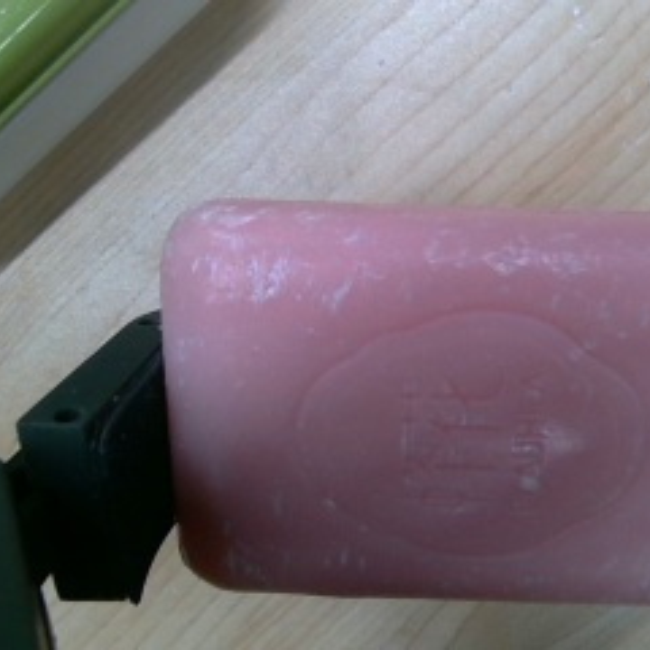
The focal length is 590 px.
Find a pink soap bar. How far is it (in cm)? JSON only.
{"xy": [472, 383], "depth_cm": 7.0}
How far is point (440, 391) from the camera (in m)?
0.070
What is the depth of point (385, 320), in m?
0.068
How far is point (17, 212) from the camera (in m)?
0.135
